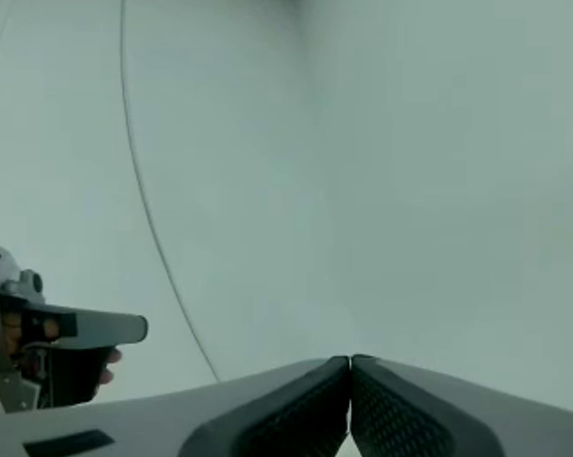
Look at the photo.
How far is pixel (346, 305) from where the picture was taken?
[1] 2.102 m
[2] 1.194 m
2
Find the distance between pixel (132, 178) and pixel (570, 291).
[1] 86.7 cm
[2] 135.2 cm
2
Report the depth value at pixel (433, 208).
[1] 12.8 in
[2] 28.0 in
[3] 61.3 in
2
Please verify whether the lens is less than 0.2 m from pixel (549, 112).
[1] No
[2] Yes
1
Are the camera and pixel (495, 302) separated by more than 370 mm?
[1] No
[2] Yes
2
